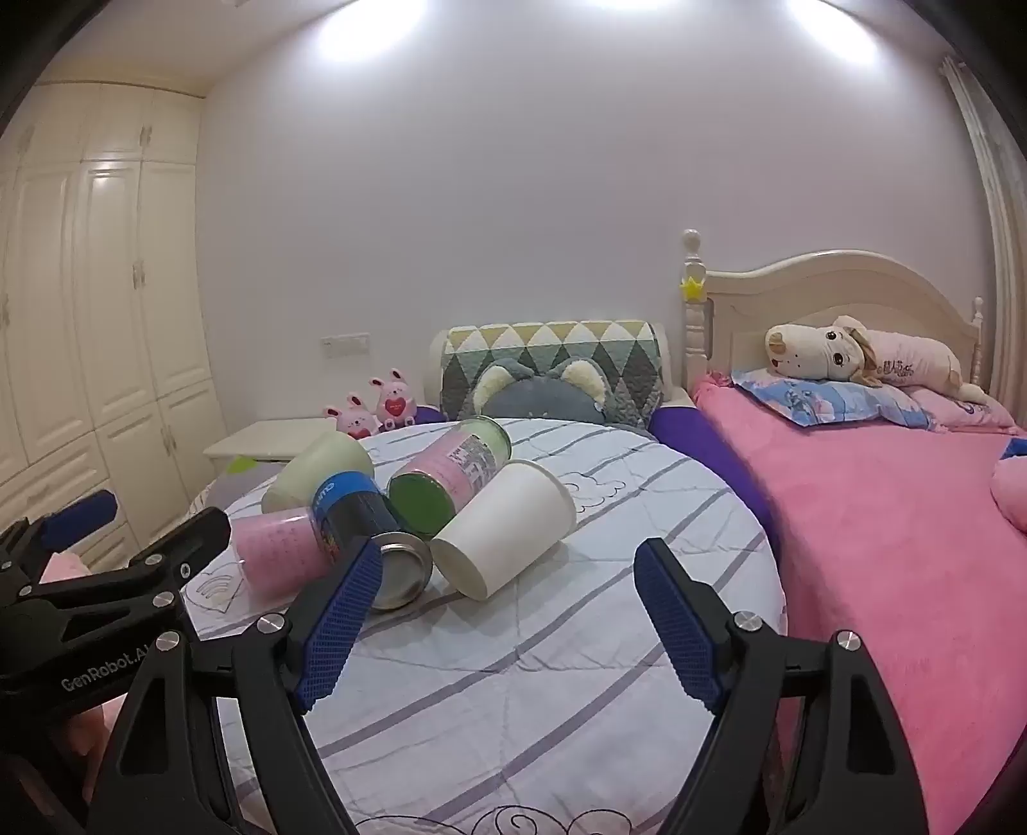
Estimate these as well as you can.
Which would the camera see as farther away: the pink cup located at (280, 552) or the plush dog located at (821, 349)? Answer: plush dog
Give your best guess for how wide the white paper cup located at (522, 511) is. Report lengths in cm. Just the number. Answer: 5.9
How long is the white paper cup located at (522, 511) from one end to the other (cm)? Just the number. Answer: 10.1
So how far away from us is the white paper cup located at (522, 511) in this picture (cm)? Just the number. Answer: 25.6
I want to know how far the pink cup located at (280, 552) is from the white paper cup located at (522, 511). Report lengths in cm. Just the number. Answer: 17.4
